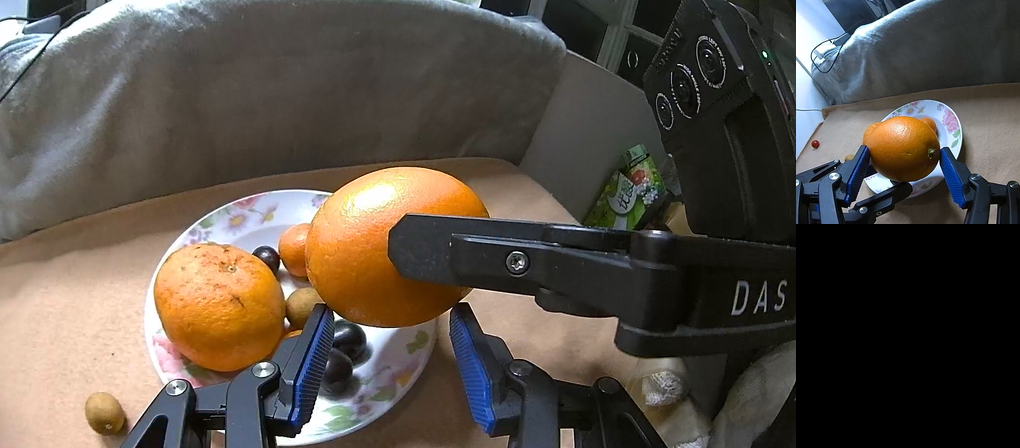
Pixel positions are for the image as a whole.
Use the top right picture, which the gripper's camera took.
measured depth of the small red fruit @ (816, 144): 0.435 m
measured depth of point (969, 111): 0.222 m
measured depth of point (1012, 58): 0.166 m
measured depth of point (995, 161): 0.151 m
measured depth of point (1010, 117): 0.173 m
measured depth of point (983, 180): 0.070 m
point (986, 92) z-depth: 0.221 m
point (964, 165) distance to camera: 0.089 m
